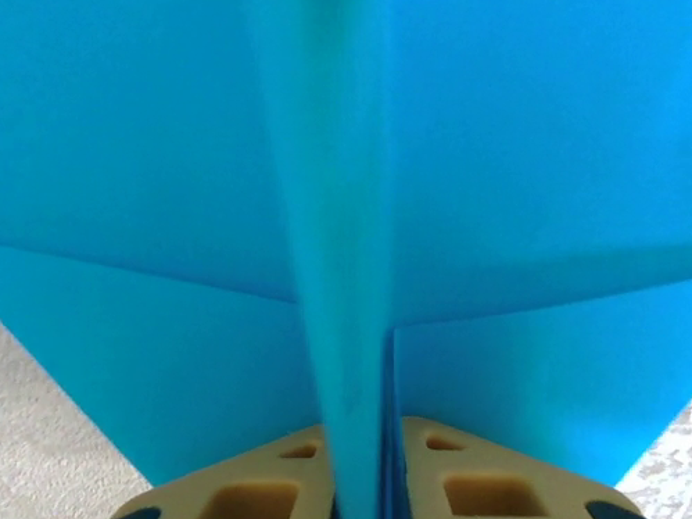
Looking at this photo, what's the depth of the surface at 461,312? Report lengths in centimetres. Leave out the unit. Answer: 8.6
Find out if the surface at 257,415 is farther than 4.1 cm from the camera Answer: Yes
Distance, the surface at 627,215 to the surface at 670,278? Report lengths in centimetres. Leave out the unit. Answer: 1.3
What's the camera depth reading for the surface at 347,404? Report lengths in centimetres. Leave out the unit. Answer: 9.0
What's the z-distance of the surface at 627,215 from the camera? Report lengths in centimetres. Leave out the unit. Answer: 8.0
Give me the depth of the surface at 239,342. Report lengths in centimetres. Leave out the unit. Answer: 8.8
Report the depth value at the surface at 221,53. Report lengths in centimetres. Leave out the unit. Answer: 7.7
